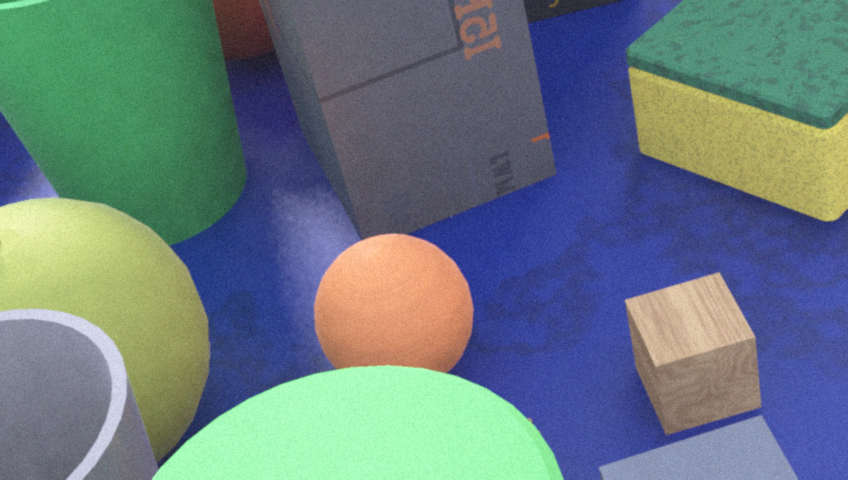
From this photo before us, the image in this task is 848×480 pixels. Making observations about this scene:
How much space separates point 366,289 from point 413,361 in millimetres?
22

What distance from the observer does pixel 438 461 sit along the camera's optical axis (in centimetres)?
22.6

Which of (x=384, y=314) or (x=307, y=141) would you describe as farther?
(x=307, y=141)

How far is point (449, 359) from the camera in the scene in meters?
0.38

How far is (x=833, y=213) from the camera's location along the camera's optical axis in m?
0.41

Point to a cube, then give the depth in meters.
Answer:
(694, 353), 0.355 meters

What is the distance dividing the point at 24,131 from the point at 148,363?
0.391 feet

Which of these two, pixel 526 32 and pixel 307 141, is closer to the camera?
pixel 526 32

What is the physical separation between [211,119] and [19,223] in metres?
0.10

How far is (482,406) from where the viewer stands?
0.23 metres

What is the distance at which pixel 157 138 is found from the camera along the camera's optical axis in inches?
17.43

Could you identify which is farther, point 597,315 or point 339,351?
point 597,315

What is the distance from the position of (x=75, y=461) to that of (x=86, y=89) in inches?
5.22

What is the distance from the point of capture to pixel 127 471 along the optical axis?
0.28 m

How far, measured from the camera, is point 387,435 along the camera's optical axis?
23.2cm

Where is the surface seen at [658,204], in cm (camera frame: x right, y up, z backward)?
(7.0, 1.1, -43.8)

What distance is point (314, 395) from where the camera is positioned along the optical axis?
242 mm

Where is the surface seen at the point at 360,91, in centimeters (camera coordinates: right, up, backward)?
(-1.8, 4.2, -41.6)
